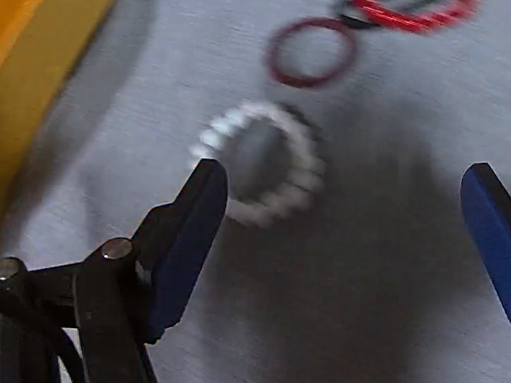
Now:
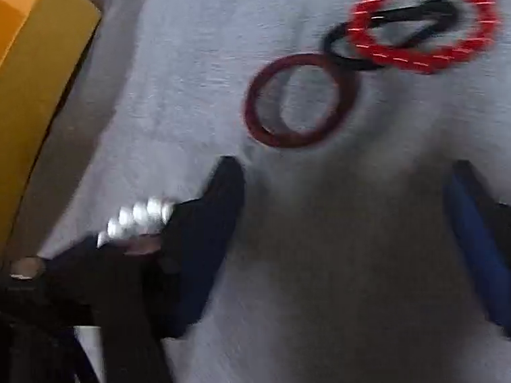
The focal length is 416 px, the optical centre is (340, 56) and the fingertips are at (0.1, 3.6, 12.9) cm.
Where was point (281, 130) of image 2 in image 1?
[296, 75]
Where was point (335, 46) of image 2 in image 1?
[344, 11]
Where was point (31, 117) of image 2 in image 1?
[42, 81]
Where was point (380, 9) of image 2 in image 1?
out of view
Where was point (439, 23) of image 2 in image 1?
out of view
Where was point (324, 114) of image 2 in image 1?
[334, 62]
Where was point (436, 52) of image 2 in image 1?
[426, 17]
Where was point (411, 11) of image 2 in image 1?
out of view
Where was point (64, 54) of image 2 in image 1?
[79, 26]
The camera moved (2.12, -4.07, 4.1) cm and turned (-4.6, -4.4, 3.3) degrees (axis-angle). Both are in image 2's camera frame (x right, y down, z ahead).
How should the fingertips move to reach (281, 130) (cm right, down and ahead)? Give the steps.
In image 1: (296, 75)
Lens distortion: small
Without the rotation = (296, 75) rotated by (4.6, 4.4, -3.3) degrees = (328, 43)
Parallax in y = 43 − 130 = -87 px
Pixels from centre = 43 − 56 = -13 px
Depth = (focal length × move down − pixels from centre × move ahead) ÷ parallax = (416 × (-4.07) − (-13) × 4.1) ÷ (-87) = (-1693.12 − (-53.3)) ÷ (-87) = -1639.82 ÷ (-87) = 18.8 cm
Right of the camera = (x − centre x) × depth ÷ focal length = (281 − 340) × 18.8 ÷ 416 = -2.7 cm
Down from the camera = (y − centre y) × depth ÷ focal length = (130 − 56) × 18.8 ÷ 416 = 3.3 cm
From the fingertips = (right, down, depth) − fingertips = (-2.7, 3.3, 18.8) − (0.1, 3.6, 12.9) = (-2.8, -0.3, 5.9) cm
Would the fingertips close on that exact spot? no
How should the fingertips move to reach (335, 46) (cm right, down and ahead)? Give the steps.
In image 1: (344, 11)
Lens distortion: small
Without the rotation = (344, 11) rotated by (4.6, 4.4, -3.3) degrees = (373, -24)
Parallax in y = -24 − 46 = -70 px
Pixels from centre = -24 − 56 = -80 px
Depth = (focal length × move down − pixels from centre × move ahead) ÷ parallax = (416 × (-4.07) − (-80) × 4.1) ÷ (-70) = (-1693.12 − (-328)) ÷ (-70) = -1365.12 ÷ (-70) = 19.5 cm
Right of the camera = (x − centre x) × depth ÷ focal length = (335 − 340) × 19.5 ÷ 416 = -0.2 cm
Down from the camera = (y − centre y) × depth ÷ focal length = (46 − 56) × 19.5 ÷ 416 = -0.5 cm
From the fingertips = (right, down, depth) − fingertips = (-0.2, -0.5, 19.5) − (0.1, 3.6, 12.9) = (-0.3, -4.1, 6.6) cm
Would the fingertips close on that exact spot? no
